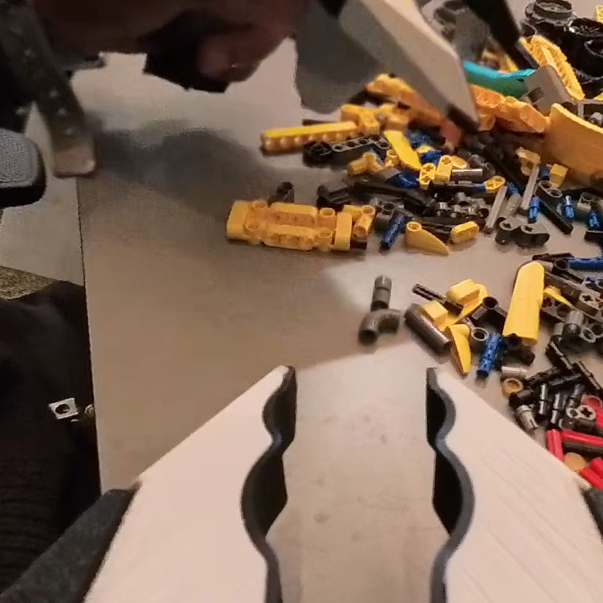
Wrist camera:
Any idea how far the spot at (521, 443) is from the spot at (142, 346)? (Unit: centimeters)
Approximately 16.9 centimeters.
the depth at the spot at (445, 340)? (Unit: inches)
Approximately 9.0 inches.
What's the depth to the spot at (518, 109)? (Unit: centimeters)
Approximately 30.9 centimeters.
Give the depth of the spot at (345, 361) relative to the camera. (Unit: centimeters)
Approximately 22.9 centimeters.
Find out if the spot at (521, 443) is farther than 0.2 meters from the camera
No.
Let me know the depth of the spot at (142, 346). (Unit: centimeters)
Approximately 23.4 centimeters.
